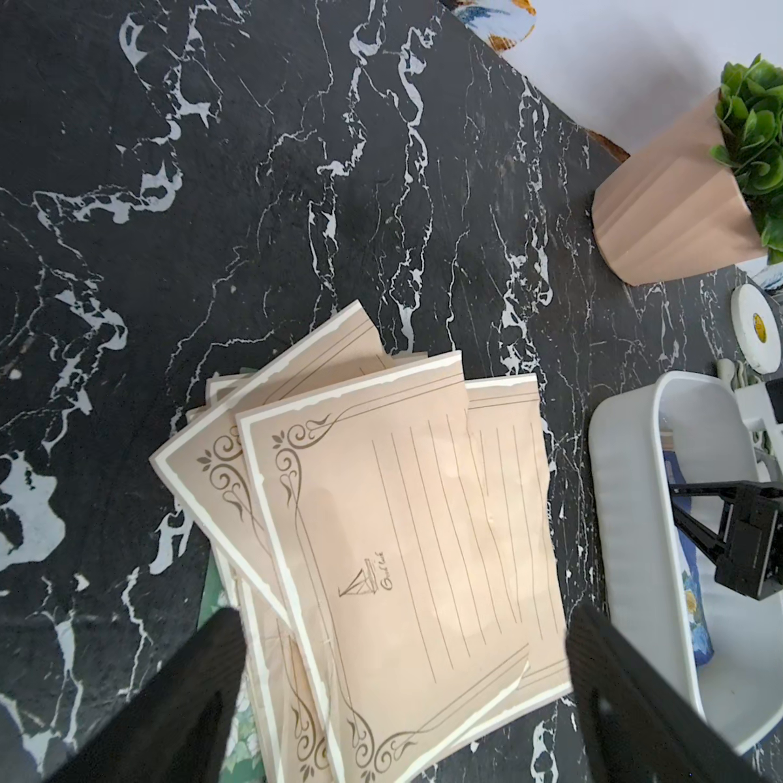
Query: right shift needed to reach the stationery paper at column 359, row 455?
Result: No.
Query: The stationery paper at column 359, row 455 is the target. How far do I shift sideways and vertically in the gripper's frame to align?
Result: Left by 25 mm, then down by 41 mm.
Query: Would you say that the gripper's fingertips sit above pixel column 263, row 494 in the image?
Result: No.
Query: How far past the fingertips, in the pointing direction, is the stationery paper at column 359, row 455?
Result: 117 mm.
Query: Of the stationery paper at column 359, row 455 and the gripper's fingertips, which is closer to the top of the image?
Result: The stationery paper at column 359, row 455.
